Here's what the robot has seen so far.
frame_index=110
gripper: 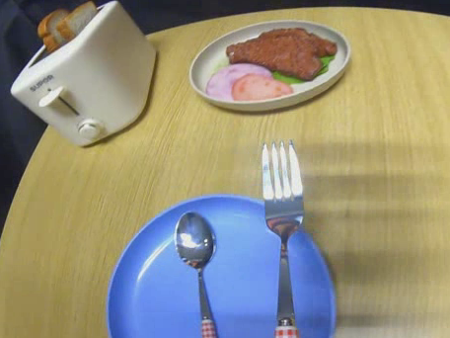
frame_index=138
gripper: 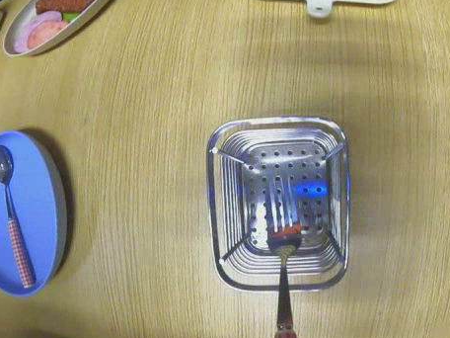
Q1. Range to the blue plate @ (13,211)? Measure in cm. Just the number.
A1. 34.7

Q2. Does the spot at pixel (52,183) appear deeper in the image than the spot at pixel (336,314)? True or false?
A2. true

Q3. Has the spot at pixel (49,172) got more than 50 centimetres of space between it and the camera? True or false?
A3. false

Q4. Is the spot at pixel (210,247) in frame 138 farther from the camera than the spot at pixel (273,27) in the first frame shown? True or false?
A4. false

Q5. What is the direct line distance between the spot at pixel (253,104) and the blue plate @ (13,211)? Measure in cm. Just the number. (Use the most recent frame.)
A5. 31.9

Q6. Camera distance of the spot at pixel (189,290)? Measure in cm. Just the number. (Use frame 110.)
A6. 27.3

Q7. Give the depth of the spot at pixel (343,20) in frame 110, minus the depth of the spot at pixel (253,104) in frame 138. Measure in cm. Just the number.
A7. 19.8

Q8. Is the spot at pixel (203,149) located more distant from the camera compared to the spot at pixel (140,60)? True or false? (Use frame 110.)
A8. false

